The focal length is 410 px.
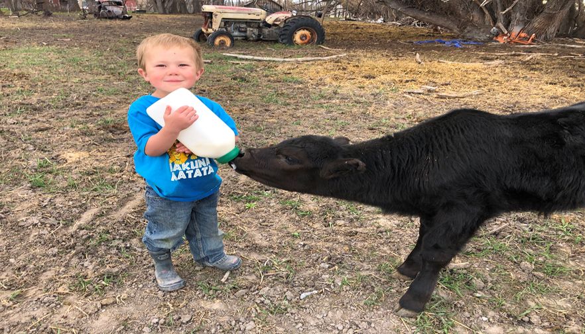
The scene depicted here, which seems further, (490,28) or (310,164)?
(490,28)

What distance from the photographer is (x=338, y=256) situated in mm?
3361

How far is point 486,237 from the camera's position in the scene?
367 centimetres

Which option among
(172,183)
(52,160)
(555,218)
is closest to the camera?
(172,183)

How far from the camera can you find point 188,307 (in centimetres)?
274

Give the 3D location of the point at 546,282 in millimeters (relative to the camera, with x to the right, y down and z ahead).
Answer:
(1897, 863, 3086)

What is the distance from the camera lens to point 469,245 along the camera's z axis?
358cm

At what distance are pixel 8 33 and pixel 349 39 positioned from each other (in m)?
14.2

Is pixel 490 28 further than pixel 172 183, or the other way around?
pixel 490 28

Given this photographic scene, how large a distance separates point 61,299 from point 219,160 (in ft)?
4.60

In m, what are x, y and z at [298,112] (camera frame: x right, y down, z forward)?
(0.09, -0.91, 6.94)

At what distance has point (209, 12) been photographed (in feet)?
48.9

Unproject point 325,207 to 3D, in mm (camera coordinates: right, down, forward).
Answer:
(321, 399, 4051)

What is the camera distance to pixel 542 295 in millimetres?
2947

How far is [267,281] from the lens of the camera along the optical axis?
119 inches

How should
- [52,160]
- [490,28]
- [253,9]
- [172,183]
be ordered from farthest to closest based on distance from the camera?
[490,28], [253,9], [52,160], [172,183]

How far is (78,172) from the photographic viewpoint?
14.8ft

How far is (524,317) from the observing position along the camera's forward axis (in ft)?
9.04

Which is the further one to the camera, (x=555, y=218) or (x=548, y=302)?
(x=555, y=218)

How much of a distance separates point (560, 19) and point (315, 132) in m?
16.6

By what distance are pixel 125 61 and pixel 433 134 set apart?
1020 centimetres

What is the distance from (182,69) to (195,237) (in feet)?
3.99

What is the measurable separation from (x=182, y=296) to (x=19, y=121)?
4679mm
